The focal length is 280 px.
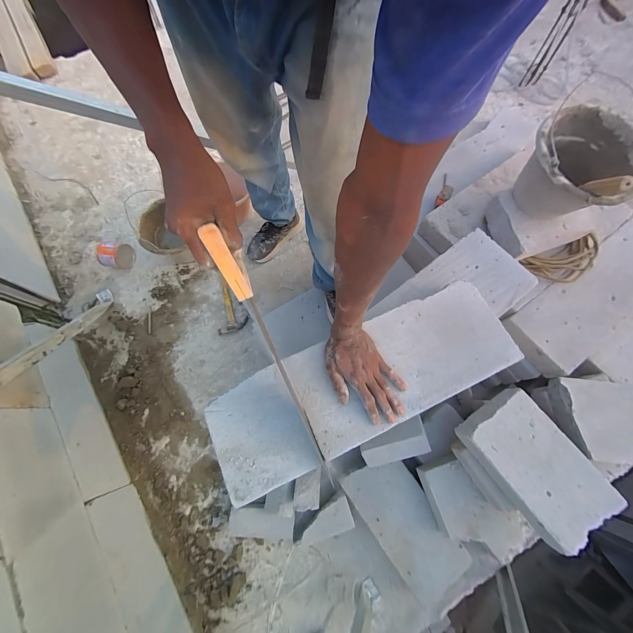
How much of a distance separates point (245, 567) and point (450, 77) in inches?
45.85

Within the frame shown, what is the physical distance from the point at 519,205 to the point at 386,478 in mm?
888

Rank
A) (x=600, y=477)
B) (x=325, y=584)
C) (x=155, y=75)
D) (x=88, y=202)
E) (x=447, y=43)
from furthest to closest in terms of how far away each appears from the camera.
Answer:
(x=88, y=202), (x=325, y=584), (x=600, y=477), (x=155, y=75), (x=447, y=43)

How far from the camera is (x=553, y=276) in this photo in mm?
811

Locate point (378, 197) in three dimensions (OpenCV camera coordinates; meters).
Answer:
(0.058, -0.111, 0.258)

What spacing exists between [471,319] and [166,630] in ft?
3.475

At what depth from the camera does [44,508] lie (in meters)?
0.609

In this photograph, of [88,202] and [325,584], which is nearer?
[325,584]

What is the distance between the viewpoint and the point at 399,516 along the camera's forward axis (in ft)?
2.694

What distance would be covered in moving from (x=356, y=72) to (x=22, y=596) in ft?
3.349

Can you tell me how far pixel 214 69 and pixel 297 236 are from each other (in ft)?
2.370

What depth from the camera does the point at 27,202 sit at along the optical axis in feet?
3.933

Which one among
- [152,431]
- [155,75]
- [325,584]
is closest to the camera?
[155,75]

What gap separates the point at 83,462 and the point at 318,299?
32.34 inches

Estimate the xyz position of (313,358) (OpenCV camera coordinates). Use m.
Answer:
(-0.005, 0.081, 0.531)

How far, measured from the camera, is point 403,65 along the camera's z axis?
178mm

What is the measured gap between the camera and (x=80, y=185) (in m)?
1.248

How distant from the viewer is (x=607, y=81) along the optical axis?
4.613 ft

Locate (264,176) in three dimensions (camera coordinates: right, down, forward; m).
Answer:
(-0.154, -0.413, 0.815)

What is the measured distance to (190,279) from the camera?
114.0 cm

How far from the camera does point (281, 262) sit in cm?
110.1

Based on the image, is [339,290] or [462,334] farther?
[462,334]

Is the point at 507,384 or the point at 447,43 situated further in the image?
the point at 507,384
